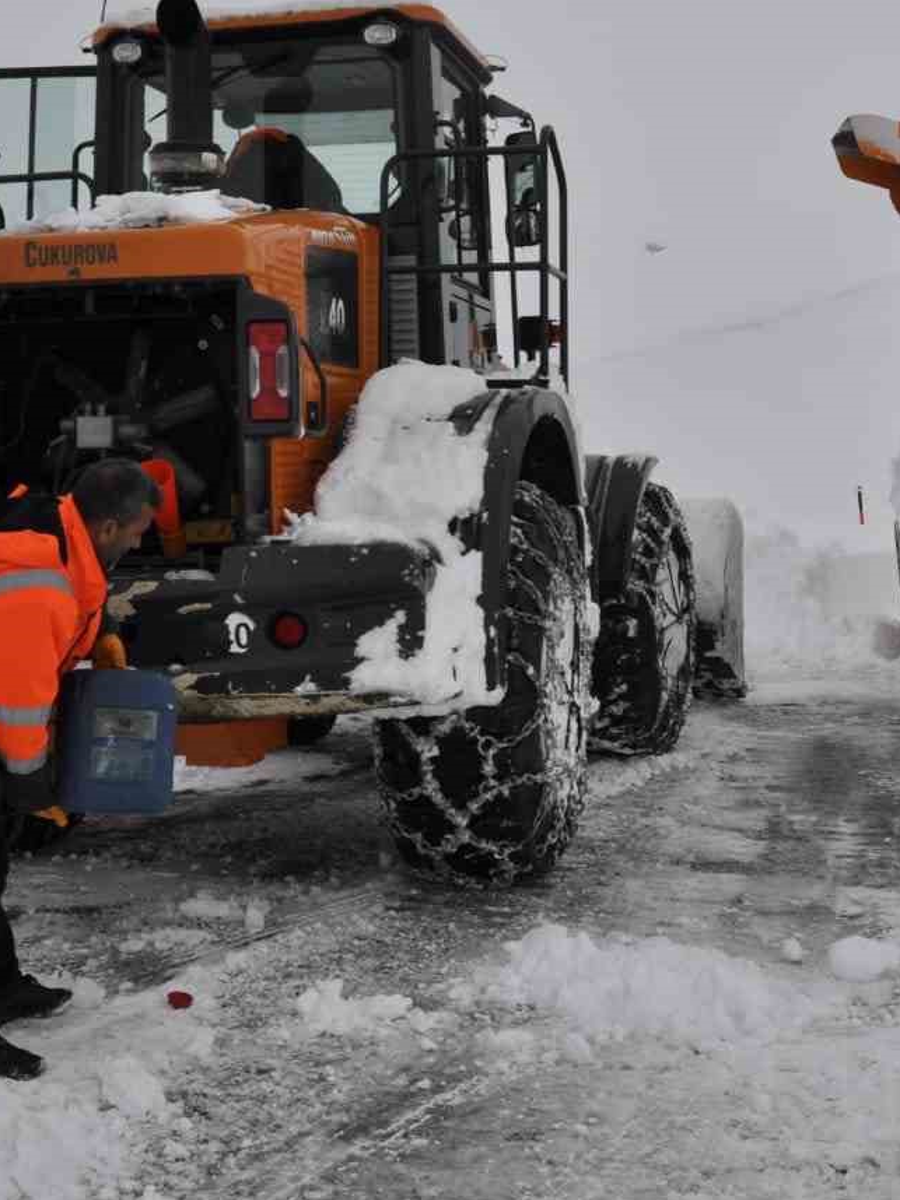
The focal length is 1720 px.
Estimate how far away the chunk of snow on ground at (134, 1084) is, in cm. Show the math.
Edges: (99, 1092), (165, 1092)
Real size ≈ 12.9 cm
Apparent size = 165 - 99 = 66 px
Depth = focal length · real size / apparent size = 1720 · 12.9 / 66 = 336.2 cm
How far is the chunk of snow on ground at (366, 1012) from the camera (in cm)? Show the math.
Edges: (295, 1009), (419, 1009)
Real size ≈ 27.7 cm
Apparent size = 419 - 295 = 124 px
Depth = focal length · real size / apparent size = 1720 · 27.7 / 124 = 384.2 cm
